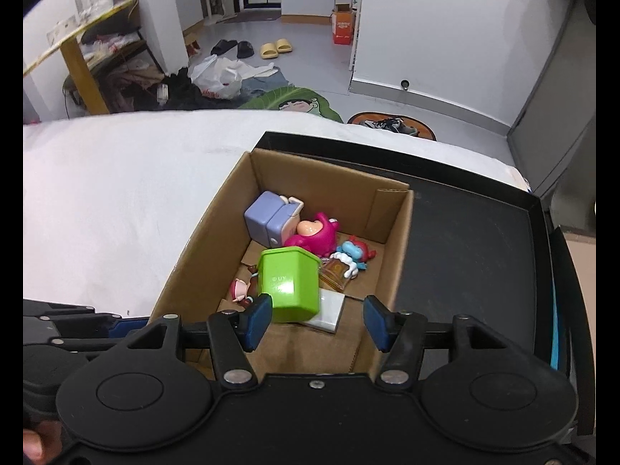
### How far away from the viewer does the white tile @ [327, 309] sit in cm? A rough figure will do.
I'd estimate 24 cm.

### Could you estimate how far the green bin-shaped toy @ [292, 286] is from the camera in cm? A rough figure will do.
Maybe 20 cm.

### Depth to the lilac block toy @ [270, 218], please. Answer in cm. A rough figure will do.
That's 26 cm.

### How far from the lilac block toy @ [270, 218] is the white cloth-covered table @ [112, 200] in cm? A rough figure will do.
Just about 29 cm.

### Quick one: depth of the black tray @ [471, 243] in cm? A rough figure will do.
Its depth is about 30 cm.

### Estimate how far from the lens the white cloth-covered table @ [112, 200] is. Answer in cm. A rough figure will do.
Approximately 33 cm.

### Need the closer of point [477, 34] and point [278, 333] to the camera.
That's point [278, 333].

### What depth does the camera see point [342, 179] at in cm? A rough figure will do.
Looks like 24 cm.

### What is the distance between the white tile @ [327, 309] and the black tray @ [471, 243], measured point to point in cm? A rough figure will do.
About 21 cm apart.

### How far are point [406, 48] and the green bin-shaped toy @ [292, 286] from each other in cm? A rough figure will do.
They're about 127 cm apart.

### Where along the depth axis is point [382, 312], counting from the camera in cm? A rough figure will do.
11 cm.

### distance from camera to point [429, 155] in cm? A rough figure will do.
37 cm.

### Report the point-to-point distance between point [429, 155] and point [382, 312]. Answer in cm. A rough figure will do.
I get 34 cm.

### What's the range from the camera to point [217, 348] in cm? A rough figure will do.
It's roughly 7 cm from the lens.

